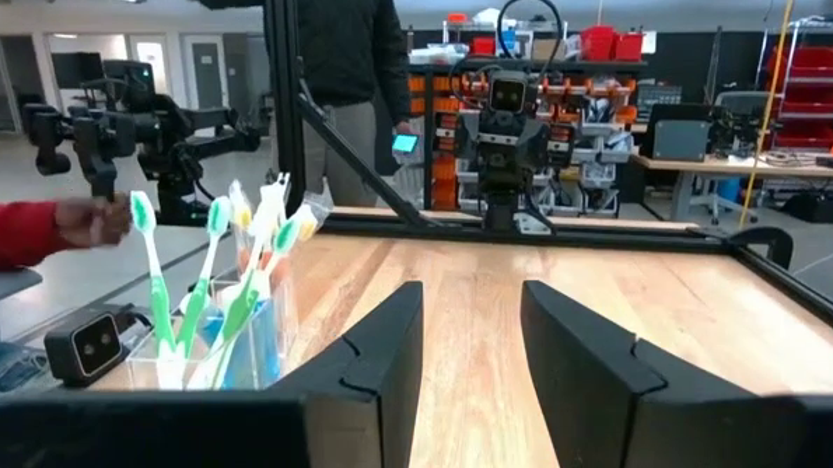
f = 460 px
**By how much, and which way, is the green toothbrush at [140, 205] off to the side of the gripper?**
Probably 22.7 centimeters left.

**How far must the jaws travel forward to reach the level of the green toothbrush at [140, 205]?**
Something like 22.4 centimeters.

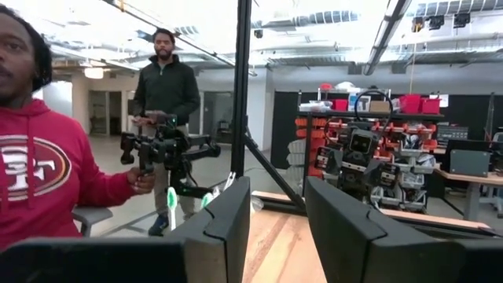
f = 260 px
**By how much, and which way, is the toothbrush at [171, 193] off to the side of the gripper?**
Probably 13.7 centimeters left.

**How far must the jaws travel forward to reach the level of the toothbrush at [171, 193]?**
Something like 24.7 centimeters.

